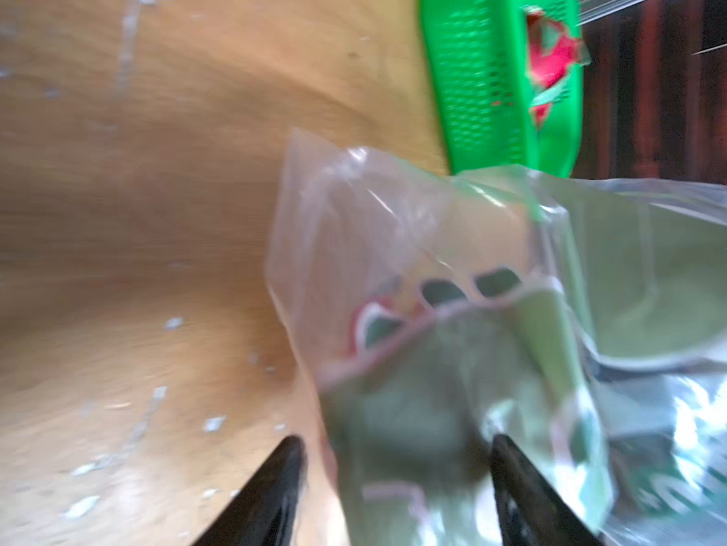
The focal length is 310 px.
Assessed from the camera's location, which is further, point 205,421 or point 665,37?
point 665,37

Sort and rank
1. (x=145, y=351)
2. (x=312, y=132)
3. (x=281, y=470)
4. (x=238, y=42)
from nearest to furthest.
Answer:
(x=281, y=470) < (x=145, y=351) < (x=238, y=42) < (x=312, y=132)

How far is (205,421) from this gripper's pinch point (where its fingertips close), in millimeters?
108

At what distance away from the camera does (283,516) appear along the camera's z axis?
0.277 feet

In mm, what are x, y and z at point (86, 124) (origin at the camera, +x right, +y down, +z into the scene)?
(-103, -52, 125)

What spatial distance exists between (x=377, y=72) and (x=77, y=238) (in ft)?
0.727

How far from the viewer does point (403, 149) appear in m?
0.278

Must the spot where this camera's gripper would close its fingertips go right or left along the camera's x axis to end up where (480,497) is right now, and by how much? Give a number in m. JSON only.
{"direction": "right", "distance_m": 0.026}

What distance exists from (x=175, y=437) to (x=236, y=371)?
36 millimetres

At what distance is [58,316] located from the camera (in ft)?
0.396

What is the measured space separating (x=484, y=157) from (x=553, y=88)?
0.191 m

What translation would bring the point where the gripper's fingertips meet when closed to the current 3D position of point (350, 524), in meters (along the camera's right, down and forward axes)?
(-0.012, 0.015, -0.008)

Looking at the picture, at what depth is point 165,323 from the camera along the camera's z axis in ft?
0.475

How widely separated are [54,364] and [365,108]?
0.223 m

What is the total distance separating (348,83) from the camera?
226 mm

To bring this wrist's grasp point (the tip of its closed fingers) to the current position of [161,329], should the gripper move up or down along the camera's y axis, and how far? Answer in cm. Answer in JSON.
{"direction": "up", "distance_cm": 2.8}

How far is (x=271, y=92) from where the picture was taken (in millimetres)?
180

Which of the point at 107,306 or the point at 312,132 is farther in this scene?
the point at 312,132

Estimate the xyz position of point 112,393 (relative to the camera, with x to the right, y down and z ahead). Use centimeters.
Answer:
(-10.0, 4.5, 13.2)

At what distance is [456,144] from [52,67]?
0.969ft

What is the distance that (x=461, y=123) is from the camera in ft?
0.990

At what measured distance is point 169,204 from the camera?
145 millimetres

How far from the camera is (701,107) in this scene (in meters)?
0.459

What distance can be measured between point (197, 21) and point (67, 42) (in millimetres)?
53

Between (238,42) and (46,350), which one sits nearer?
(46,350)

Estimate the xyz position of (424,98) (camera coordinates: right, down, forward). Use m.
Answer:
(0.062, -0.163, 0.303)

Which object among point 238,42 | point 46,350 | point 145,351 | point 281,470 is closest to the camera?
point 281,470
